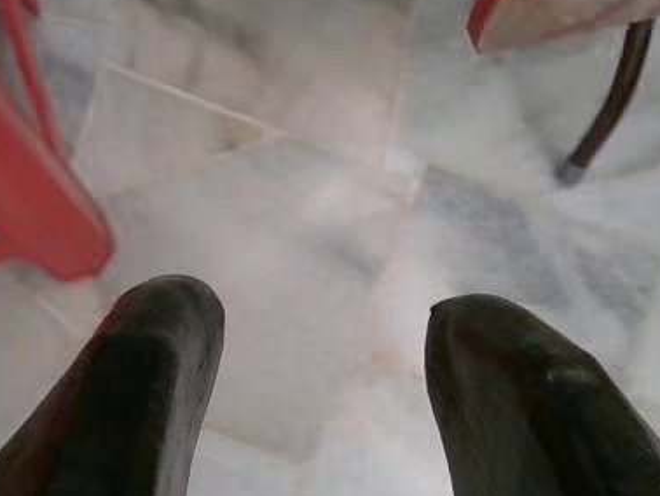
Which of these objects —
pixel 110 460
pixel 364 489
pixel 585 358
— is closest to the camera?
pixel 110 460

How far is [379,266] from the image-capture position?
2.345ft

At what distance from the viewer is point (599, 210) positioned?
2.542 feet

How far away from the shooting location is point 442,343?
0.323ft

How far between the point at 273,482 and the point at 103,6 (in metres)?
0.54

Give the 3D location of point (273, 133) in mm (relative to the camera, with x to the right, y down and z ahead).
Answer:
(-62, -122, 741)

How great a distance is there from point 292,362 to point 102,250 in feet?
0.69

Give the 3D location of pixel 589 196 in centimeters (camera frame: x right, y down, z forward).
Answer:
(27.4, -5.5, 77.8)

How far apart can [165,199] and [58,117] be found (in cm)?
14.5

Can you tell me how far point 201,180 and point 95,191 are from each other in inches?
4.27

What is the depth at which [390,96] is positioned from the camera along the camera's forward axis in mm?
777

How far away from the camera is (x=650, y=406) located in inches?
28.35

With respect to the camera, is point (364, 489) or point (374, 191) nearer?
point (364, 489)

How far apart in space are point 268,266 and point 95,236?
0.565 feet

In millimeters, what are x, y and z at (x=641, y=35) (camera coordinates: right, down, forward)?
(271, -186, 645)

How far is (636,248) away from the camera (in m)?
0.77

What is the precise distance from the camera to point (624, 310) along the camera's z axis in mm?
745

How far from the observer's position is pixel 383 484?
2.144 feet

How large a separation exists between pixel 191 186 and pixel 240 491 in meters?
0.30

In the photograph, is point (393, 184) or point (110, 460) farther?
point (393, 184)

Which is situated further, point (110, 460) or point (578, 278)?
point (578, 278)

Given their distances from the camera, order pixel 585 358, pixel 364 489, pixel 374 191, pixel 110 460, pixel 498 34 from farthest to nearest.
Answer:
pixel 374 191 > pixel 364 489 > pixel 498 34 > pixel 585 358 > pixel 110 460

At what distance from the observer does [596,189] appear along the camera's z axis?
78.2 centimetres
